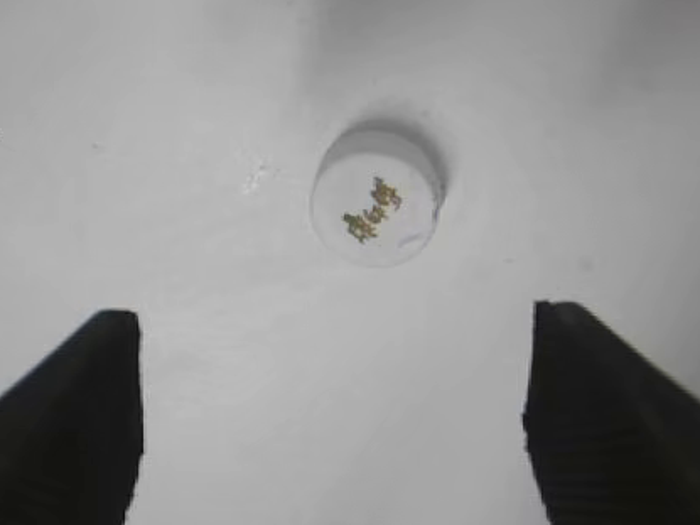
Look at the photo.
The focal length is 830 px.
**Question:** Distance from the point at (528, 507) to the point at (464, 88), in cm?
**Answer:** 11.6 centimetres

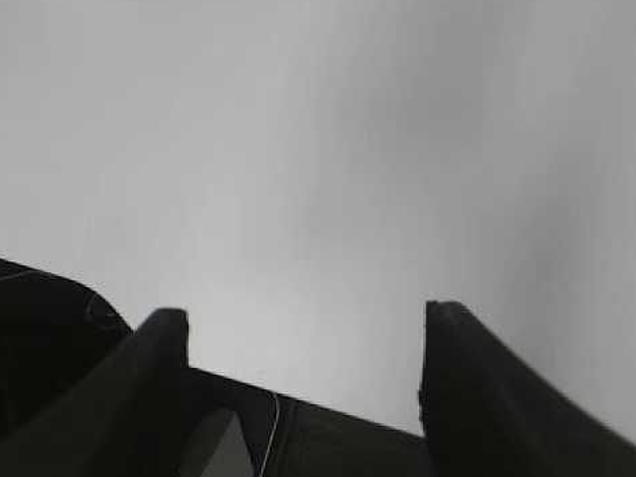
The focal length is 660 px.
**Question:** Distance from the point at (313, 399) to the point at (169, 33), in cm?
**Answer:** 19.5 centimetres

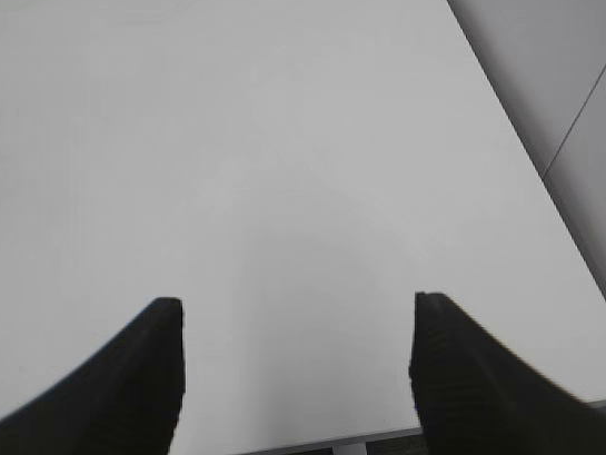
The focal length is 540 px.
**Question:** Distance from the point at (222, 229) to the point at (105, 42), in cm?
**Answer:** 25.9 centimetres

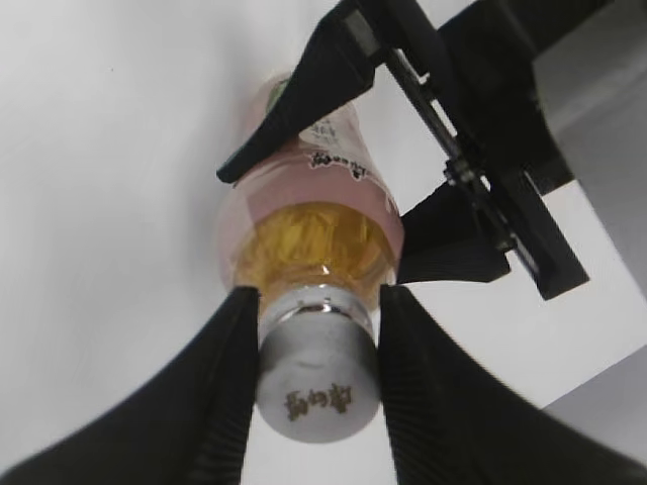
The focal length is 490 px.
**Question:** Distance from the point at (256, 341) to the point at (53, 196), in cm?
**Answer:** 20.3 centimetres

